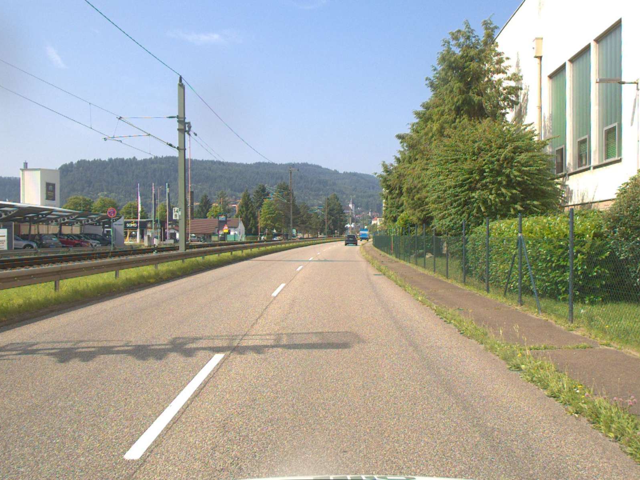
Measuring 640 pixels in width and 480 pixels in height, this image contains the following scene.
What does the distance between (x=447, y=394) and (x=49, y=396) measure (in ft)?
12.5

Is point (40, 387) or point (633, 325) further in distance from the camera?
point (633, 325)

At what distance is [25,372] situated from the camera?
7120 millimetres

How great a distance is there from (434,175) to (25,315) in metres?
14.0

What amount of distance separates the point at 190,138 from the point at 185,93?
2.44 meters

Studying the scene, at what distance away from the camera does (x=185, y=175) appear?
36.5 meters

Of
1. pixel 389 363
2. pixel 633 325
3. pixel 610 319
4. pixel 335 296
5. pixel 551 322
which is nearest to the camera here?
pixel 389 363

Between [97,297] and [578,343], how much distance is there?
1028cm

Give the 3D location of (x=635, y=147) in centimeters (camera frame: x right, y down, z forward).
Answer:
(879, -245, 1784)

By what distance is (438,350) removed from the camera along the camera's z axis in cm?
877

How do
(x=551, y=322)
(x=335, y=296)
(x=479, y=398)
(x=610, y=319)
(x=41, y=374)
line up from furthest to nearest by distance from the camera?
(x=335, y=296) → (x=551, y=322) → (x=610, y=319) → (x=41, y=374) → (x=479, y=398)

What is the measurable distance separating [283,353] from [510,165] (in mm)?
13267

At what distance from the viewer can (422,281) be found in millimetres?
20282

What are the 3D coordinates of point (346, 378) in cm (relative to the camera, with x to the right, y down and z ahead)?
(29, 143, 701)

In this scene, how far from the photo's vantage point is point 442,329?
35.1 ft

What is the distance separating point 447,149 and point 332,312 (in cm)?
971

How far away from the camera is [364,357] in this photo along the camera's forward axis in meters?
8.20

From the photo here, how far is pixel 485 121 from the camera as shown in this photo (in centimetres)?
2405

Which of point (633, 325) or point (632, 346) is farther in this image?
point (633, 325)

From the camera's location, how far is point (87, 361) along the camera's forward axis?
7874 mm

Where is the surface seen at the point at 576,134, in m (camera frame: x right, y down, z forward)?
(9.24, -3.64, 23.12)

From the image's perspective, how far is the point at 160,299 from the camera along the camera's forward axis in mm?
14914
